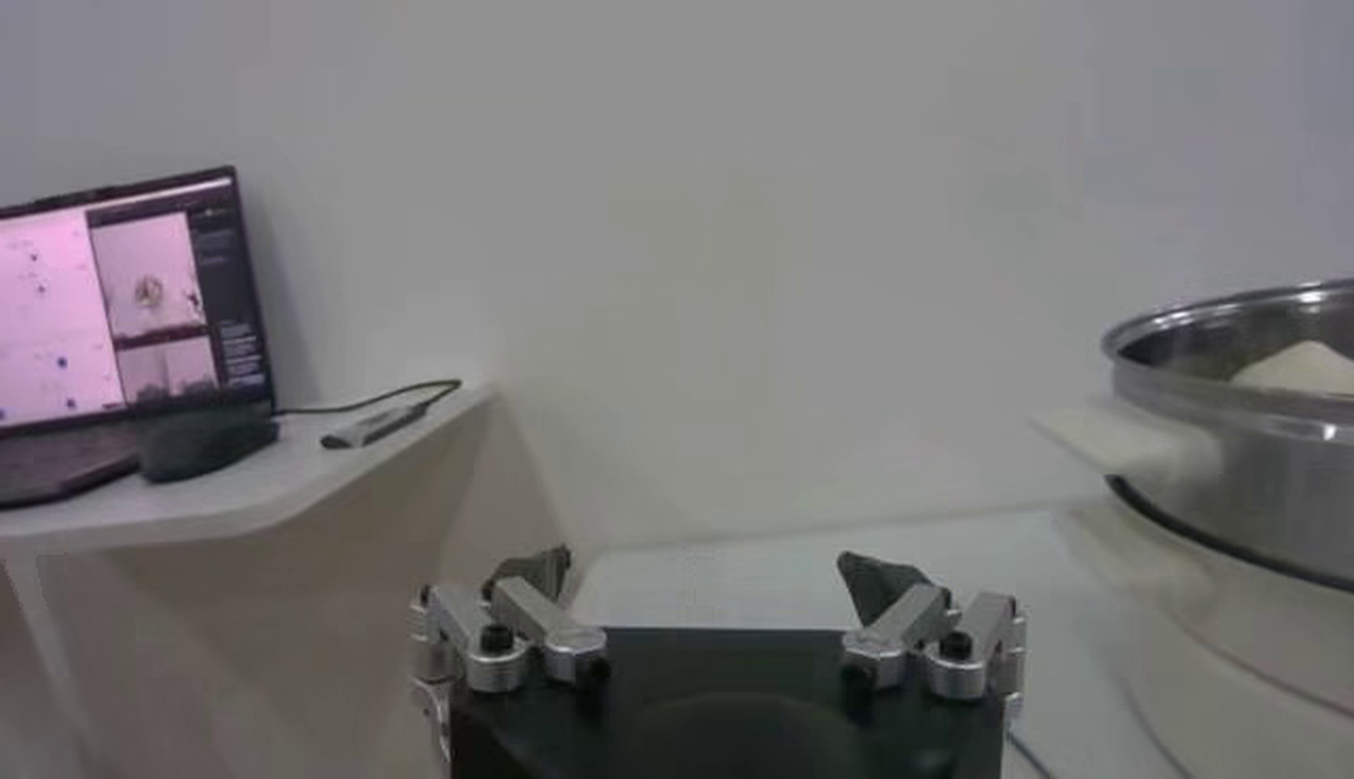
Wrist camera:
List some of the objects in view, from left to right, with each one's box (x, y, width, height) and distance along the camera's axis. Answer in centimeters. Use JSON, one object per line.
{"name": "black laptop", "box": [0, 167, 273, 341], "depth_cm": 74.0}
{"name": "black computer mouse", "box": [138, 409, 139, 74], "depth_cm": 51.8}
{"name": "metal steamer pot", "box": [1039, 279, 315, 498], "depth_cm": 29.0}
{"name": "white electric cooker", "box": [1062, 502, 292, 277], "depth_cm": 30.6}

